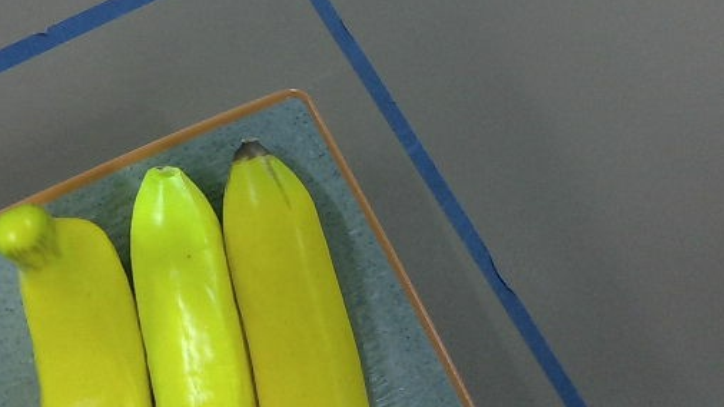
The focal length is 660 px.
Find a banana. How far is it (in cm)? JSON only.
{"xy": [77, 300], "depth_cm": 21.4}
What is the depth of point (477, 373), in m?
0.334
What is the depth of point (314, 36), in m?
0.356
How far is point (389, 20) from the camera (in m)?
0.370
